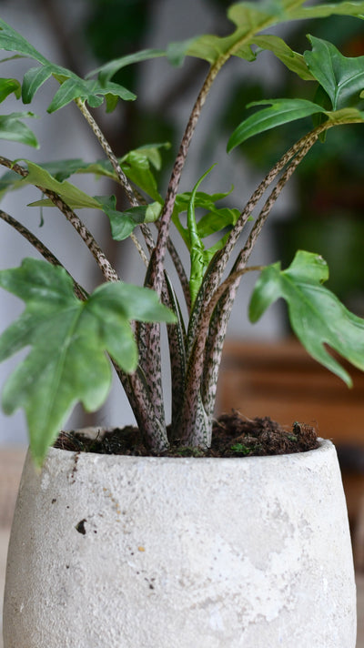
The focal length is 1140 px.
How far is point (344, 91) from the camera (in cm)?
58.8
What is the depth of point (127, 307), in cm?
47.9
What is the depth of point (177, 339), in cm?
59.9
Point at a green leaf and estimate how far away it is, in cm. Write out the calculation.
Pixel: (195, 243)
Endpoints: (193, 303), (213, 165)
Size in pixels = sqrt((213 - 193)^2 + (303 - 165)^2) = 139 px
Real size ≈ 7.5 cm
Depth = focal length * real size / size in pixels = 1140 * 7.5 / 139 = 61.5 cm
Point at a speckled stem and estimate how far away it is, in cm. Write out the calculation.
Pixel: (208, 310)
Endpoints: (184, 441), (315, 130)
Size in pixels = sqrt((315 - 184)^2 + (441 - 130)^2) = 337 px
Real size ≈ 16.8 cm
Depth = focal length * real size / size in pixels = 1140 * 16.8 / 337 = 56.8 cm
